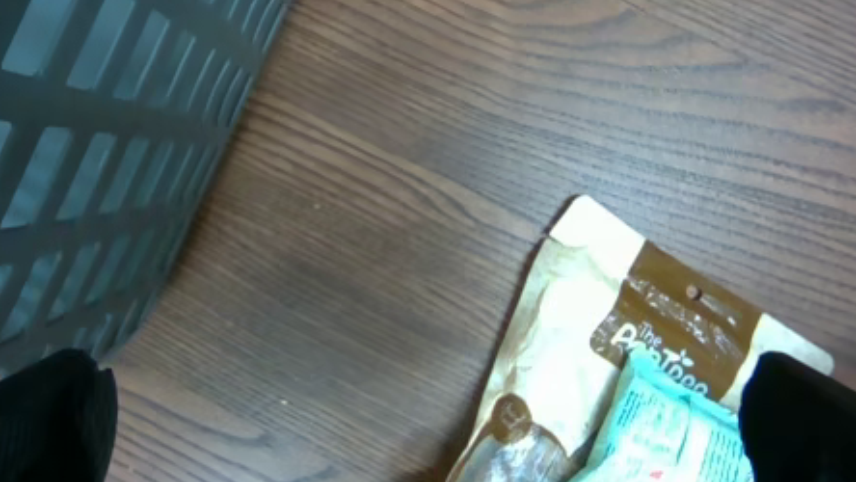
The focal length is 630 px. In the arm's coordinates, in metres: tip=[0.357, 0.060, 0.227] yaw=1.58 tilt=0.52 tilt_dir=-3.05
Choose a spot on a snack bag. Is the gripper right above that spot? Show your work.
Snack bag: at (615, 301)
Where the gripper would land: (425, 258)
Offset right in the image ≈ 0.095 m
Offset up in the image ≈ -0.019 m
Image right, in the arm's axes = (cos(yaw), sin(yaw)) = (cos(1.58), sin(1.58)) = (-0.009, 1.000)
Image up, in the arm's axes = (-sin(yaw), cos(yaw)) = (-1.000, -0.009)
Move = offset right · image right + offset up · image up = 0.095 · (-0.009, 1.000) + (-0.019) · (-1.000, -0.009) = (0.018, 0.095) m
New position = tip + move = (0.357, 0.060) + (0.018, 0.095) = (0.375, 0.155) m
Distance to move = √(0.018² + 0.095²) = 0.097 m
Lined up (within 0.02 m)? 0.097 ≥ 0.02, so no
